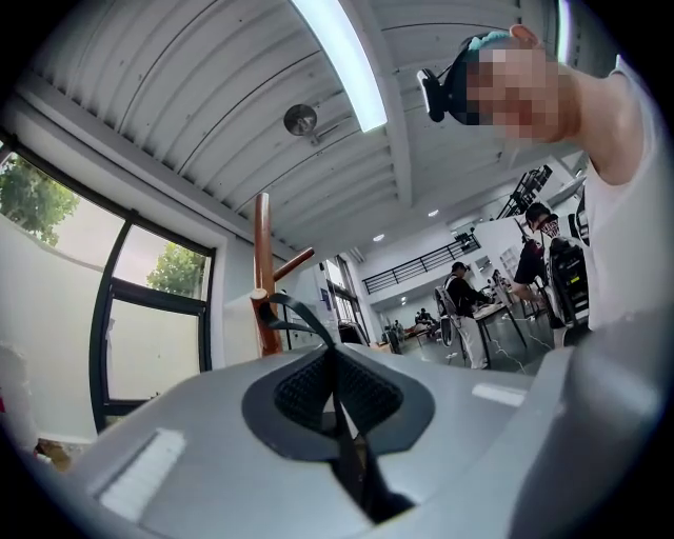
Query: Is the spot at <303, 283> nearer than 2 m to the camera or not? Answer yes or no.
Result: no
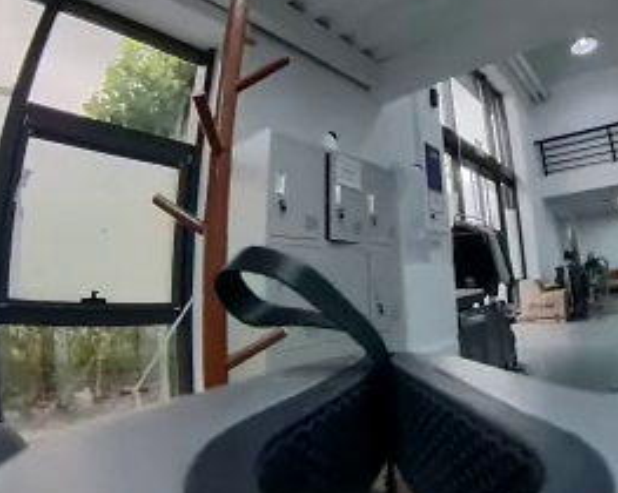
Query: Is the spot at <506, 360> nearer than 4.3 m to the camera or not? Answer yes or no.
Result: yes
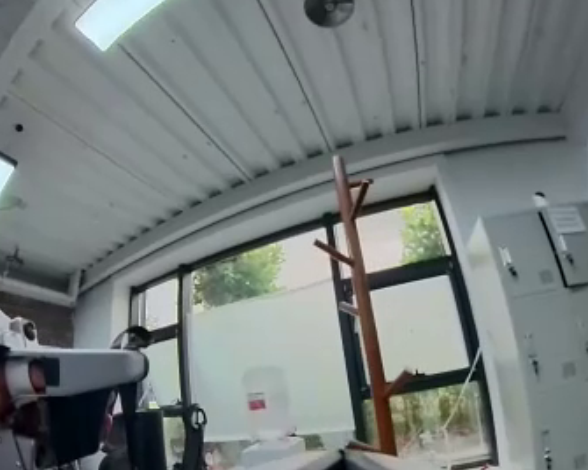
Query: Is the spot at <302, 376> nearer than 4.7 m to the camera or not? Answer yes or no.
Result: yes
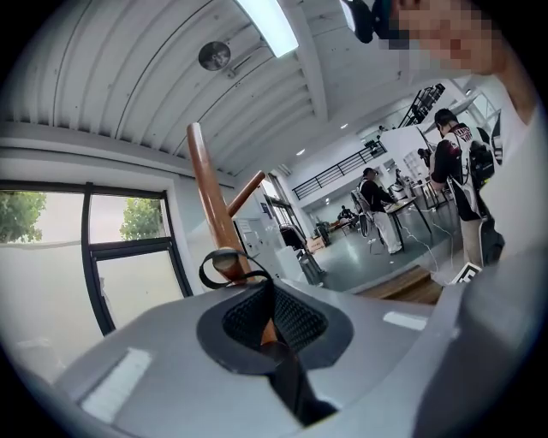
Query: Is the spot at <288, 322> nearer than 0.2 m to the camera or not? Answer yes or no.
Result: yes
